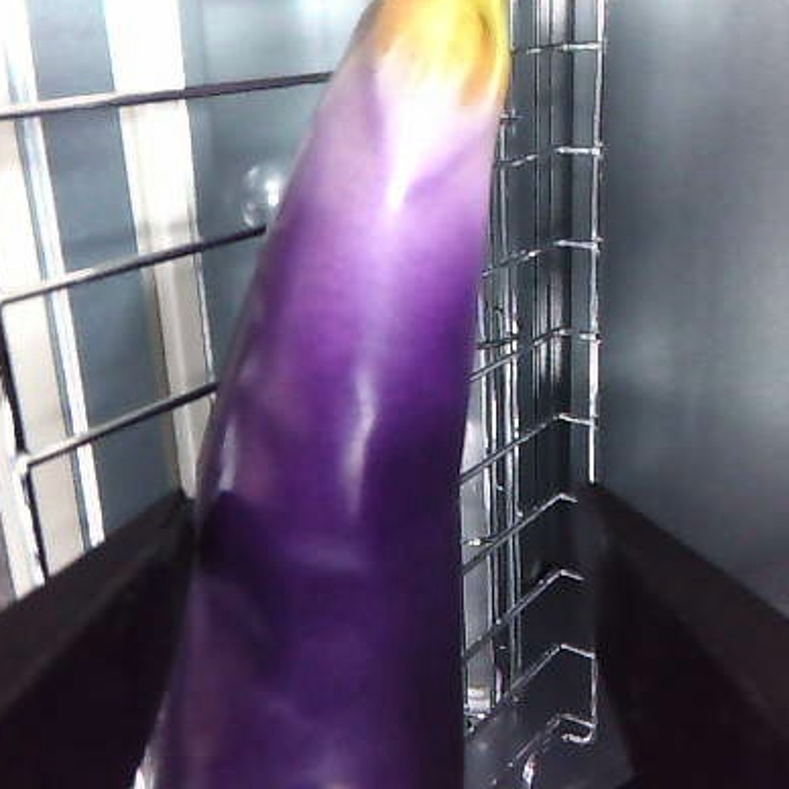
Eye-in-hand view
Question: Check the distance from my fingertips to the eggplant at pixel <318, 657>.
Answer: 21 mm

